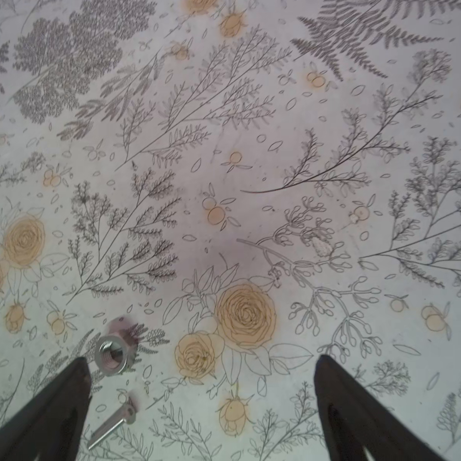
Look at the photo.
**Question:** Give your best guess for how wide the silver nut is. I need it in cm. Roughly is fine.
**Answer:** 3 centimetres.

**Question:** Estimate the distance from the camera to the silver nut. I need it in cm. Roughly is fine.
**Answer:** 18 centimetres.

